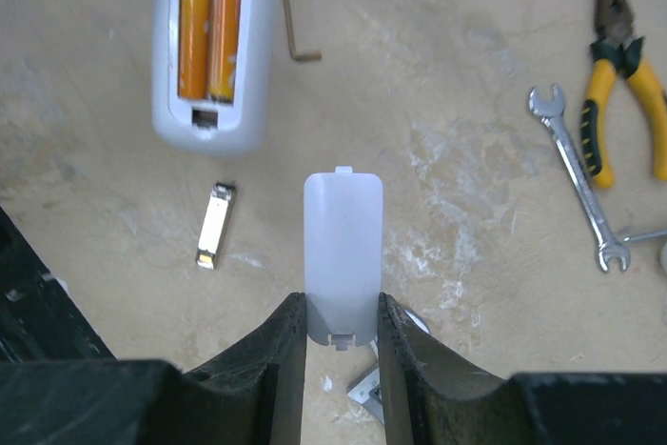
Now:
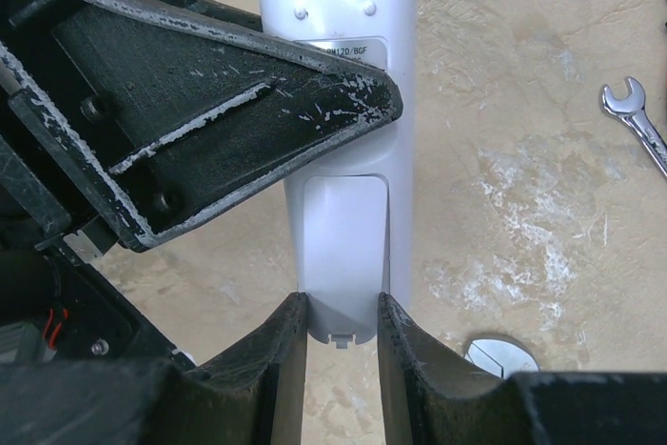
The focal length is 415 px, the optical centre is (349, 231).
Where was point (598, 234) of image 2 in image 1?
[506, 223]
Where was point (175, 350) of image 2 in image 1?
[47, 275]
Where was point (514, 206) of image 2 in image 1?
[436, 181]
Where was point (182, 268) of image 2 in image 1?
[78, 184]
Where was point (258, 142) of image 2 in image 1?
moved
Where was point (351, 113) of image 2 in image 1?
moved
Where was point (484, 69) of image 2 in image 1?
[432, 48]
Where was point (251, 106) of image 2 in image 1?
moved
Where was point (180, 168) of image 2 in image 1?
moved
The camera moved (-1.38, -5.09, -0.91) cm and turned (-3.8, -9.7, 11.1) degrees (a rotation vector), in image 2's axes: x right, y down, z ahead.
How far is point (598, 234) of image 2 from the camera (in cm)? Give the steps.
Match in image 1: (506, 223)
Lens distortion: small
With the camera's turn undone = (506, 223) rotated by (3.8, 9.7, -11.1) degrees = (586, 154)
Shift in y = 154 - 234 = -80 px
Pixels from centre = 154 - 231 = -77 px
Depth = (focal length * move down - pixels from centre * move ahead) / shift = (415 * (-5.09) - (-77) * (-0.91)) / (-80) = (-2112.35 - 70.07) / (-80) = -2182.42 / (-80) = 27.3 cm
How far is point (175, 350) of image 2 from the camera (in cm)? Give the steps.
Match in image 1: (47, 275)
Lens distortion: small
With the camera's turn undone = (47, 275) rotated by (3.8, 9.7, -11.1) degrees = (155, 290)
Shift in y = 290 - 350 = -60 px
Pixels from centre = 290 - 231 = 59 px
Depth = (focal length * move down - pixels from centre * move ahead) / shift = (415 * (-5.09) - 59 * (-0.91)) / (-60) = (-2112.35 - (-53.69)) / (-60) = -2058.66 / (-60) = 34.3 cm
